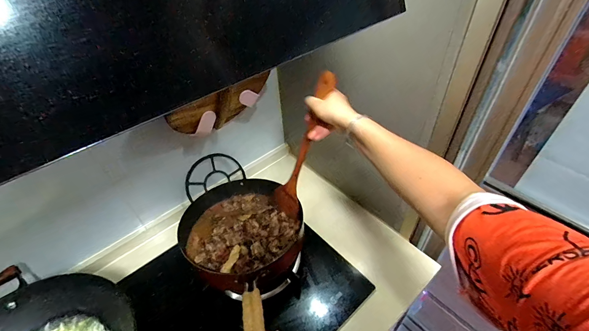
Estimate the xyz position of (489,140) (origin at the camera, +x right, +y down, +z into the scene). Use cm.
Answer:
(37.5, -4.8, 55.8)

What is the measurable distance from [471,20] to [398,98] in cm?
19.1

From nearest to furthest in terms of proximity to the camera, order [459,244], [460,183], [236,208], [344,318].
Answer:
[459,244] → [460,183] → [344,318] → [236,208]

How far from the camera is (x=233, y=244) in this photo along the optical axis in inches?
25.38

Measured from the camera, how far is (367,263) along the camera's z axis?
0.711 metres

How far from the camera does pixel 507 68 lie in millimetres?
448

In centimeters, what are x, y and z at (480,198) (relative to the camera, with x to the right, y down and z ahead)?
(22.0, 3.9, 34.5)

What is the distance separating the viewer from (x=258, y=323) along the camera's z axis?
470 mm

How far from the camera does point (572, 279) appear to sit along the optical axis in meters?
0.217

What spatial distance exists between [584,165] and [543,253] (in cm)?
33.3

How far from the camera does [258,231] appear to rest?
676mm

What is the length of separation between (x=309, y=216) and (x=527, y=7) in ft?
1.982

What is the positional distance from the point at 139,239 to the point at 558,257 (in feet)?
2.752

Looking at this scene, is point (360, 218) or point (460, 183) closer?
point (460, 183)

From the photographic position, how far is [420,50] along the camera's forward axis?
485mm

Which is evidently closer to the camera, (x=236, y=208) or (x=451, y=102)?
(x=451, y=102)

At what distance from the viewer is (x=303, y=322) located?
2.080ft

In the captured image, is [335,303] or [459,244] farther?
[335,303]

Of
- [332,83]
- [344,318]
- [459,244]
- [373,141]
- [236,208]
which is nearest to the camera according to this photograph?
[459,244]

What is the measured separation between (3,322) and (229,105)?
61.8cm

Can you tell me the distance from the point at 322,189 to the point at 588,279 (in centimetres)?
63.7

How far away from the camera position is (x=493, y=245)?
0.300 metres

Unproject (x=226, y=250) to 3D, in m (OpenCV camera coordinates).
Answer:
(-0.148, 0.186, 0.635)
